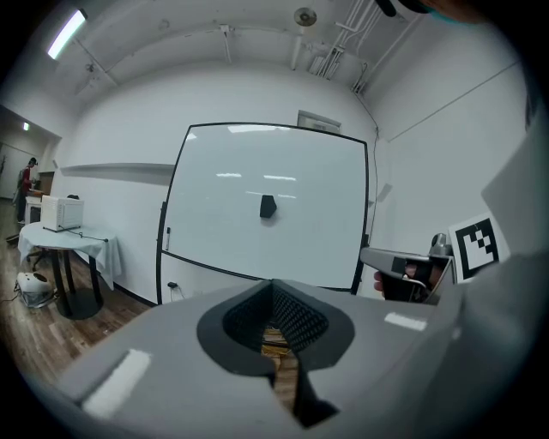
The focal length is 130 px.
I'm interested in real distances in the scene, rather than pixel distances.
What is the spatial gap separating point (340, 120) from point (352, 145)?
0.780m

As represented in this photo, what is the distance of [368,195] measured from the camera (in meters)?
0.648

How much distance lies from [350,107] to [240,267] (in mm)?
1991

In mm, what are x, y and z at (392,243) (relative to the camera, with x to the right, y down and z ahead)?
(1023, 225, 868)

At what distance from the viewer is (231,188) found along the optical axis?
67.9 cm

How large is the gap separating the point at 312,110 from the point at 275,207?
1.202 meters

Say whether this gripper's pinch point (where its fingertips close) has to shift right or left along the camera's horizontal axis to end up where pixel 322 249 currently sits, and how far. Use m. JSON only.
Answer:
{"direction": "right", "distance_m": 0.246}

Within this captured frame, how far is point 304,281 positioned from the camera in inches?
24.77

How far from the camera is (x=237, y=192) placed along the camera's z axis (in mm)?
676

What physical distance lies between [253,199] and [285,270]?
1.331ft

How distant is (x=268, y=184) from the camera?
67.0 centimetres

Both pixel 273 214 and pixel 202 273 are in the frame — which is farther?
pixel 202 273

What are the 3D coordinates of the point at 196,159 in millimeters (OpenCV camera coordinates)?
(-476, -368, 704)

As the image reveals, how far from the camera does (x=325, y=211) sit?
64.8 cm

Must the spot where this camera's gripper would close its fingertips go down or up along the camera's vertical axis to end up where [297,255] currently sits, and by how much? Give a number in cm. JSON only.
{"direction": "down", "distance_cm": 14.2}

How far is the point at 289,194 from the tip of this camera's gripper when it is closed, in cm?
58.3

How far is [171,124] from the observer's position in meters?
0.898

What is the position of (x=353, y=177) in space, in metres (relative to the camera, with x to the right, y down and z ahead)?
(0.461, -0.228, 0.653)

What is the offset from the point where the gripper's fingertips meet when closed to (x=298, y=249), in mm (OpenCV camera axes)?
(124, 111, 532)

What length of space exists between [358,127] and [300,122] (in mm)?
684

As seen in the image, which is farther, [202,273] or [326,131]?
[202,273]

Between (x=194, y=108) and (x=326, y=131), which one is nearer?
(x=326, y=131)

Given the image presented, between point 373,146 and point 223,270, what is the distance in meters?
1.824

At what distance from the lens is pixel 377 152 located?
1092 mm

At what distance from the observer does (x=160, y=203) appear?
1010 mm
